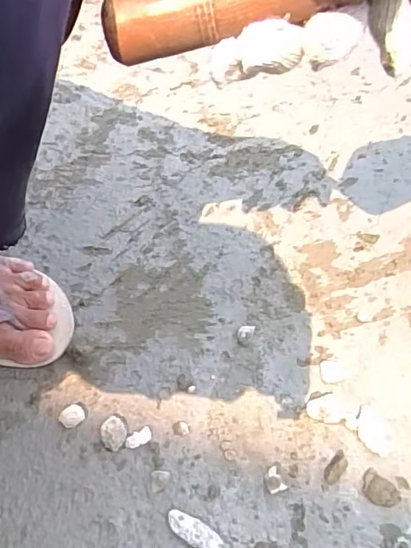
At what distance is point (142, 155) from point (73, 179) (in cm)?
8.0

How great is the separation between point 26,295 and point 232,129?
28.9 centimetres

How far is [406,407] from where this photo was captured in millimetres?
463

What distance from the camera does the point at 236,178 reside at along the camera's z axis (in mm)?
558

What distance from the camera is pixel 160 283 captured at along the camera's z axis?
506mm

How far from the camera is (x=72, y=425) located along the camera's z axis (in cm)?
44.2

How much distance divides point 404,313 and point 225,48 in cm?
35.0

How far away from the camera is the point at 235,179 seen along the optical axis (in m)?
0.56

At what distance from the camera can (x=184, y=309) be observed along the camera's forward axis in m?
0.50

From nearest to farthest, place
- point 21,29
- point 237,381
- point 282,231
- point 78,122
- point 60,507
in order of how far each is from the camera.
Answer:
point 21,29 < point 60,507 < point 237,381 < point 282,231 < point 78,122

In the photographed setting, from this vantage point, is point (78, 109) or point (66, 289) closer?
point (66, 289)

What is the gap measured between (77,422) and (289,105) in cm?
41.1

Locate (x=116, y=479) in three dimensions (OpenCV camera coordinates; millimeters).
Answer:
(-75, 174, 434)

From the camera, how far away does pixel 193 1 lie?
0.717 ft

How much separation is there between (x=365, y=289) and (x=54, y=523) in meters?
0.35

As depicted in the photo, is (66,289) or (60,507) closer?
(60,507)

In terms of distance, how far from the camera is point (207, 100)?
1.966ft

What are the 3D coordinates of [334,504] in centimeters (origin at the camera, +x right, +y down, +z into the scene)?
(10.4, 18.7, 43.0)

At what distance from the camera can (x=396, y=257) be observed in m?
0.52

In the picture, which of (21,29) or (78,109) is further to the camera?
(78,109)

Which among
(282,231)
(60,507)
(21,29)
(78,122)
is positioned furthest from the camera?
(78,122)

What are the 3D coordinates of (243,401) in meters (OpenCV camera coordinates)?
(0.033, 0.114, 0.465)

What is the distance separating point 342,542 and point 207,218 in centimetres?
31.4
